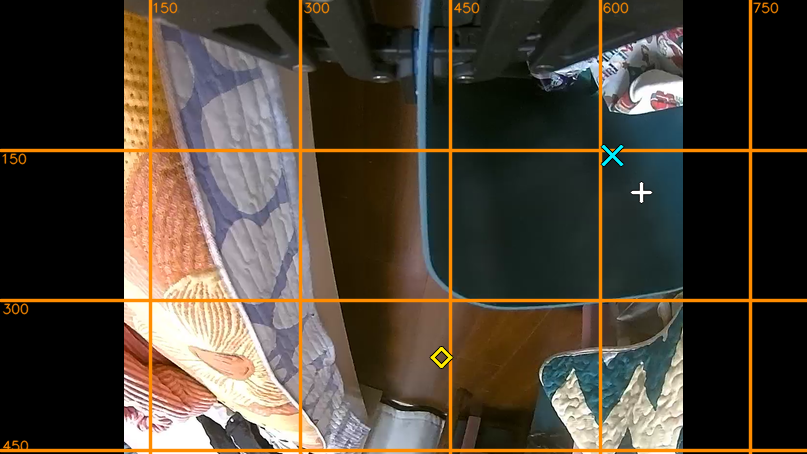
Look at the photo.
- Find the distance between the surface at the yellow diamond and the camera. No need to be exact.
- 1078 mm
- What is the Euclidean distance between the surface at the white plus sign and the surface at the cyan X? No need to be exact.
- 37 mm
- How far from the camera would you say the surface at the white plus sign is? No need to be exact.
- 210 mm
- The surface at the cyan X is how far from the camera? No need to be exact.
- 229 mm
